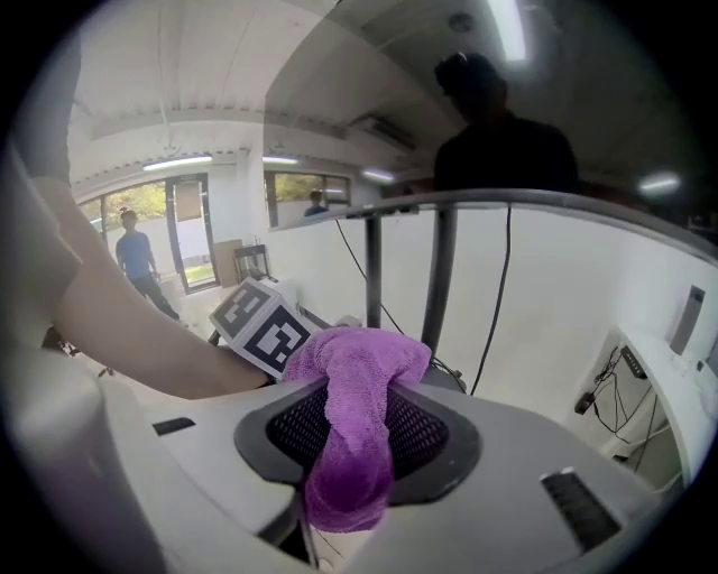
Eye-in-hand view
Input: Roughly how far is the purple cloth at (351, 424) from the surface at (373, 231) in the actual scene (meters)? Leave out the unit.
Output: 0.448
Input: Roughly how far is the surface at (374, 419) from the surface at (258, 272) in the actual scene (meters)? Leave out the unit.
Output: 3.276
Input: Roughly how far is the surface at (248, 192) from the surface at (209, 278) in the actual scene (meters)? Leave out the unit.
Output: 1.974
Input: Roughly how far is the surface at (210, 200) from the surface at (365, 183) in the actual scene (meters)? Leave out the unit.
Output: 4.145
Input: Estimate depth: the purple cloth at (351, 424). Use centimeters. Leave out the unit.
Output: 7.4
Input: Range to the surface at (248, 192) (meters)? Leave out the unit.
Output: 2.711
